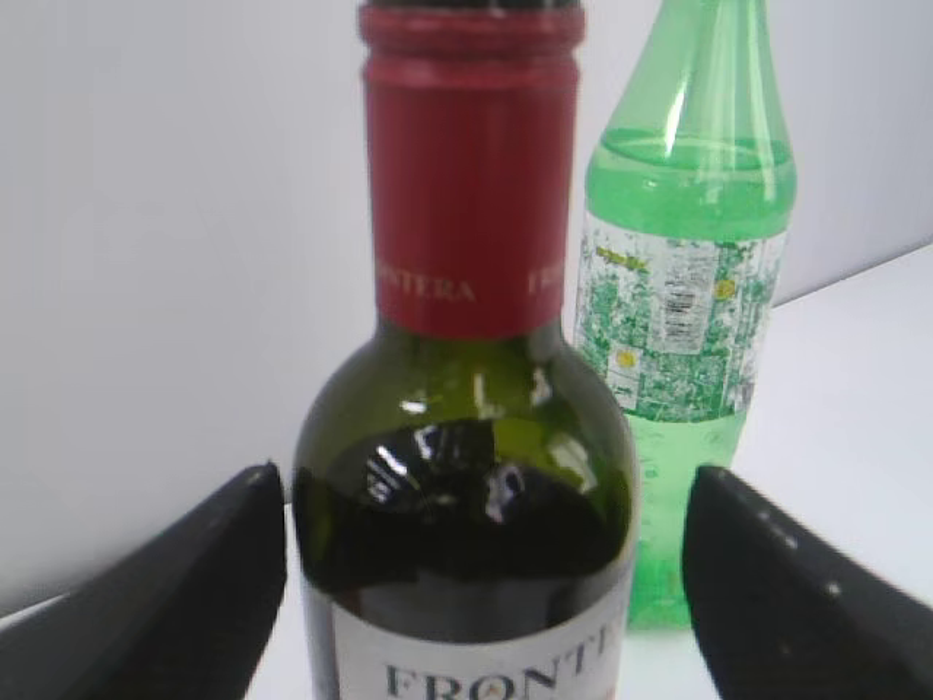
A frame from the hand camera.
How does the arm need to move the fingertips, in the gripper frame, to reach the bottle @ (691, 175) in cm? Use signs: + is right and up and forward.
(5.7, 4.3, 9.6)
